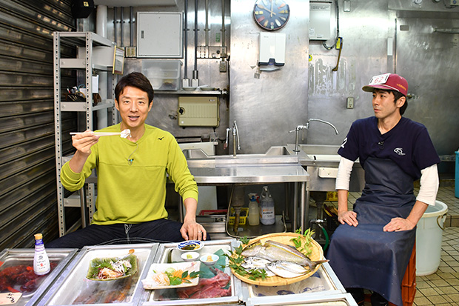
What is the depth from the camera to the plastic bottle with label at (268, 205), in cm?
372.5
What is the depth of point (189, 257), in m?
1.919
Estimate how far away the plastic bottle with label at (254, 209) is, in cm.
374.8
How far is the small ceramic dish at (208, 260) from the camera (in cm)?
187.3
